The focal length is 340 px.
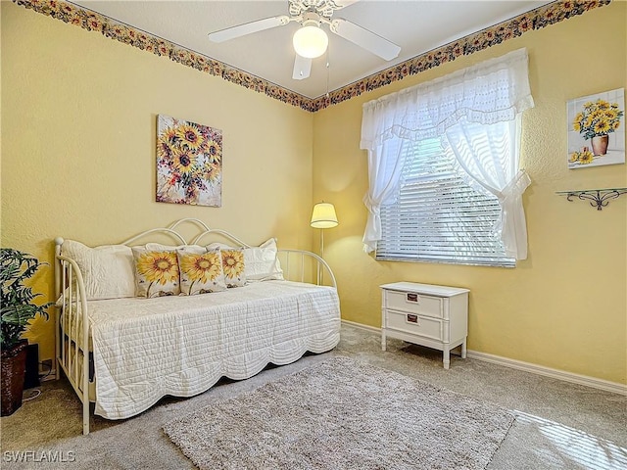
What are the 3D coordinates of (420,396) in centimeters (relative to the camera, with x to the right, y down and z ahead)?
(64, 96, 205)

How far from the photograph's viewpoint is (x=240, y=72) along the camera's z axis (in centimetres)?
342

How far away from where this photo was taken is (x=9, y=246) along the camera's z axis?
2.22 meters

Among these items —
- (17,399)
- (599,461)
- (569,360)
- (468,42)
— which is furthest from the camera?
(468,42)

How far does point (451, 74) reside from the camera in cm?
286

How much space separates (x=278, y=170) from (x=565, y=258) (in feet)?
8.87

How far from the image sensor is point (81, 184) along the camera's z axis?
2.52 meters

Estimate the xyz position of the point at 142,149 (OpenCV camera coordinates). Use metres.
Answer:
(-1.39, -0.70, 2.81)

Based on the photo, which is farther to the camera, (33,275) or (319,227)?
(319,227)

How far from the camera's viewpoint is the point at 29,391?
2.10 metres

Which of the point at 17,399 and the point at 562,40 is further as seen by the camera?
the point at 562,40

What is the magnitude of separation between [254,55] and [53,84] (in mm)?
1565

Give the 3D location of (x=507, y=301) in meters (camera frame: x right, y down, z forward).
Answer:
(1.46, 0.50, 2.59)

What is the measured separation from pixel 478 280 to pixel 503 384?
79 centimetres

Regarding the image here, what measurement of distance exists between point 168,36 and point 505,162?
112 inches

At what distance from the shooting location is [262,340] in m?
2.39

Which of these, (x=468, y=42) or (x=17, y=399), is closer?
(x=17, y=399)

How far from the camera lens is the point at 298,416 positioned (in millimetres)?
1813

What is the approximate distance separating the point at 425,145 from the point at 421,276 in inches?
46.3

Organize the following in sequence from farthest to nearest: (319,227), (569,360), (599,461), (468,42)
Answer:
(319,227), (468,42), (569,360), (599,461)

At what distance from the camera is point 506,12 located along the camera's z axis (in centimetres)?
250

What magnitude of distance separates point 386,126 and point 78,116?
2537mm

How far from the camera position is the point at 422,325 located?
265 cm
